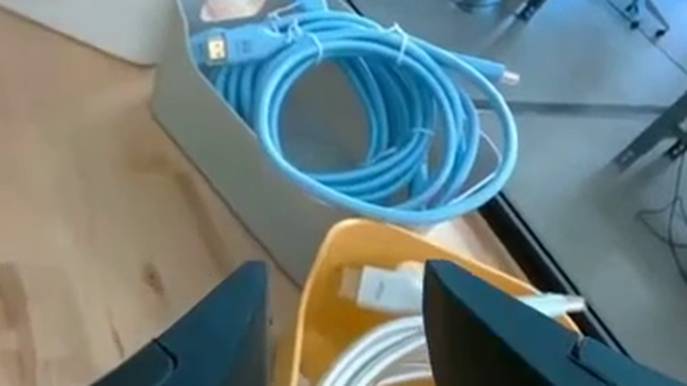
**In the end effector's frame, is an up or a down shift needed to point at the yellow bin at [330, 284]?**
Down

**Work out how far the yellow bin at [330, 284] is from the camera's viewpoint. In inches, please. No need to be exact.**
Approx. 12 inches

